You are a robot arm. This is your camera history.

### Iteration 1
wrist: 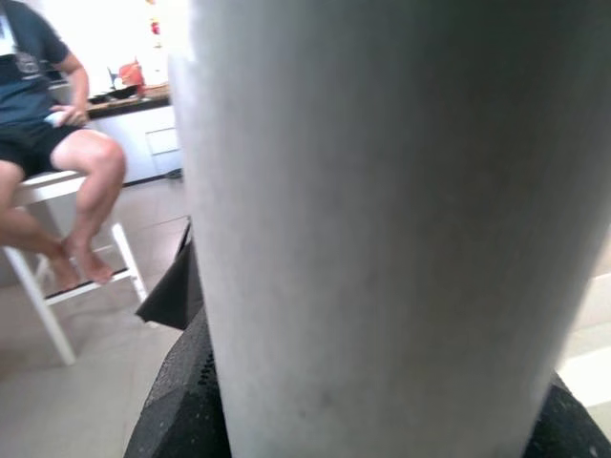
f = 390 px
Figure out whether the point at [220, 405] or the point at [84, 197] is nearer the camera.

the point at [220, 405]

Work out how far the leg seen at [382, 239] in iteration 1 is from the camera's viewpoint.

0.047 m


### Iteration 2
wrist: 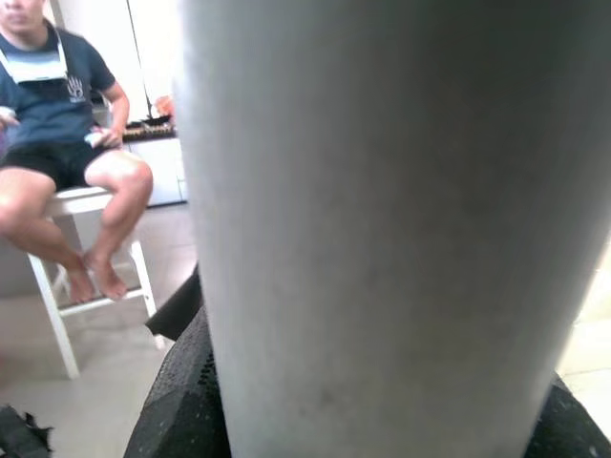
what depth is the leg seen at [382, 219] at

0.045 m

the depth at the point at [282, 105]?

0.042 m

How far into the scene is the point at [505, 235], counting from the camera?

0.046 m

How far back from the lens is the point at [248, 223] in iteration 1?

0.051 m

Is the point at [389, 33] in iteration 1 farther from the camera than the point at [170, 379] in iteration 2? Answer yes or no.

no


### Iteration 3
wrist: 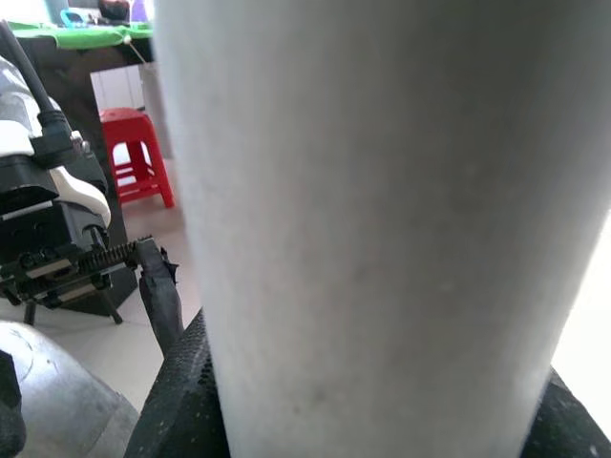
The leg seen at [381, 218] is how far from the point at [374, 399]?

0.027 m

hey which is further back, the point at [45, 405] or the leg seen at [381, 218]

the point at [45, 405]

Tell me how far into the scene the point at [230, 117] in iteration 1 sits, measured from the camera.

0.047 m


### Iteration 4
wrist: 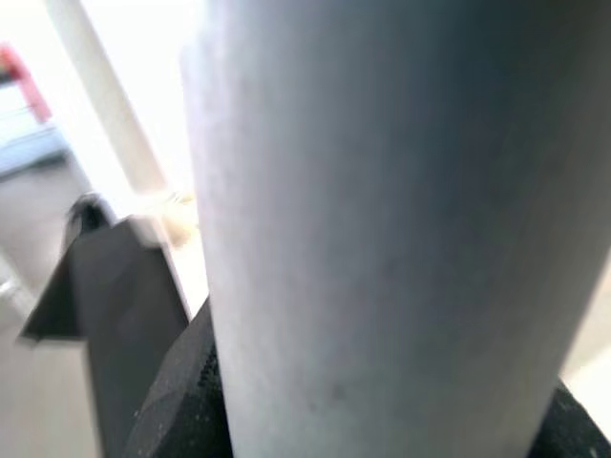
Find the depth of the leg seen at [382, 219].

0.042 m

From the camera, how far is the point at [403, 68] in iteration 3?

0.039 m

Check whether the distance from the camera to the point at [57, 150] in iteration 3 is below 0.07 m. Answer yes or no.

no

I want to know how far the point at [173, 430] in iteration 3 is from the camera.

0.058 m

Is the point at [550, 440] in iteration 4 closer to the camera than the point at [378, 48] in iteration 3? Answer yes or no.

no

